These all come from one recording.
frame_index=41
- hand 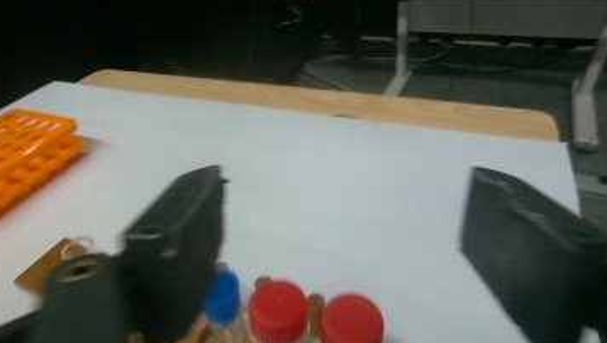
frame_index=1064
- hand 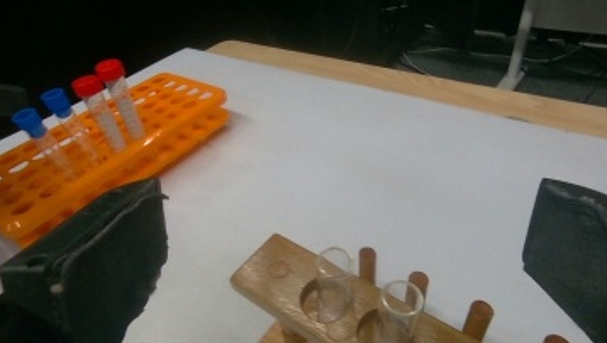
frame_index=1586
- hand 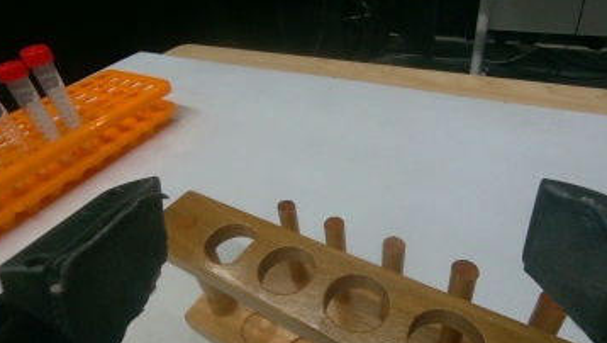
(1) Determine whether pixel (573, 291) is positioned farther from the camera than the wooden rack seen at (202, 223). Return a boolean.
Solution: false
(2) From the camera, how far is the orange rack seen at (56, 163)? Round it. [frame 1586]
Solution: around 14 inches
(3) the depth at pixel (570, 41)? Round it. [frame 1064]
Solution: around 71 inches
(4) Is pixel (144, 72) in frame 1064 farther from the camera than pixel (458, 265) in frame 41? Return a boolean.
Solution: true
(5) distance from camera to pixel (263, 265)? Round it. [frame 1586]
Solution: around 6 inches
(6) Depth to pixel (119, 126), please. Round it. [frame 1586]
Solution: around 15 inches
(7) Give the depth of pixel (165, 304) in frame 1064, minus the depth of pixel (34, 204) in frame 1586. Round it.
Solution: -3 inches
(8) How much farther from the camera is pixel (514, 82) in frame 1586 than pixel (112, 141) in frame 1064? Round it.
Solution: 4 inches
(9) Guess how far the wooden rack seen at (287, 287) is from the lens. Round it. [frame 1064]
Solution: around 7 inches
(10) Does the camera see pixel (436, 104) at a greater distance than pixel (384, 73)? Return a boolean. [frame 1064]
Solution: false
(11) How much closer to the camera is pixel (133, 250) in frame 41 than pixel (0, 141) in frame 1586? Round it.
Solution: 11 inches
